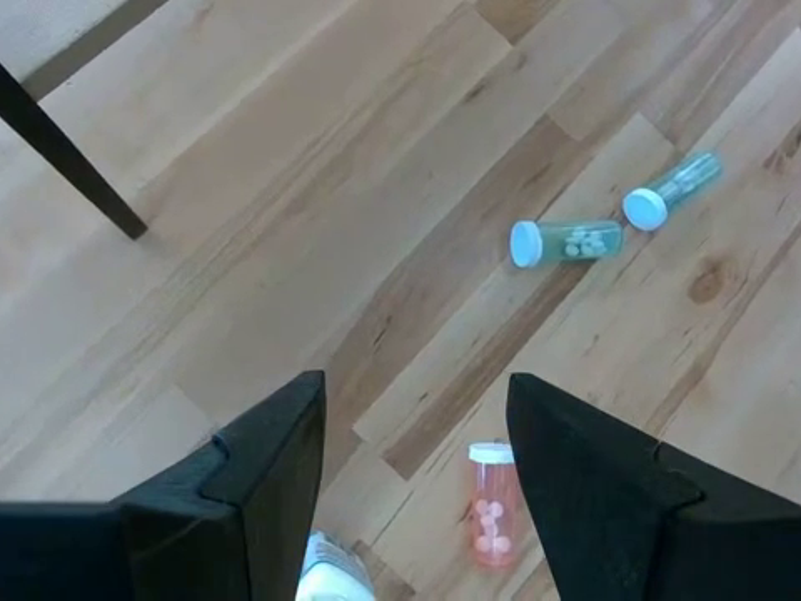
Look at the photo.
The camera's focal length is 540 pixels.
Input: How far do I need to slide sideways to line up with the white cap at <643, 202>? No need to be exact. Tell me briefly.
Output: 0.15m to the right, roughly.
Input: fingertips to the pink bottle at <494, 501>, full move in tool frame pls
No need to be exact. Tell me briefly.
Output: 0.05m to the right, 0.15m down and 0.15m forward, relative to the hand.
Input: Where do I need to move, side to side and up and down, to be pointing at the white bottle at <331, 570>? No need to be exact. Tell me briefly.
Output: Go 0.03m to the left and 0.13m down.
Input: Along the viewing direction, how far away is the white cap at <643, 202>? No need to be exact. Tell me briefly.
Output: Its depth is about 0.33m.
Input: Along the gripper's pointing direction, how far is the fingertip plane from the white bottle at <331, 570>? No need to be exact. Tell me briefly.
Output: About 0.08m along the axis.
